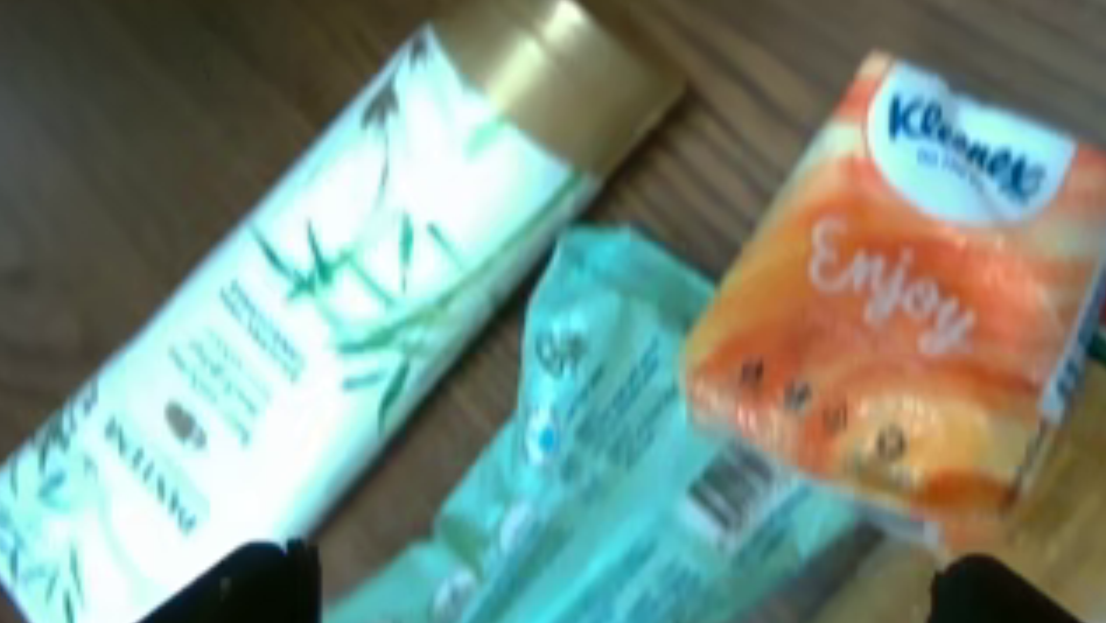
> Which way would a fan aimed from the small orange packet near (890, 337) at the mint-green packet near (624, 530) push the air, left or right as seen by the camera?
left
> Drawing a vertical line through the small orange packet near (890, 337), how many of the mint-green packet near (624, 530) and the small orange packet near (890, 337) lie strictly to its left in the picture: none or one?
one
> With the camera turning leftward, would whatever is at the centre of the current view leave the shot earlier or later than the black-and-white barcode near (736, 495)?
later
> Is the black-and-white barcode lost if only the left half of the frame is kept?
yes
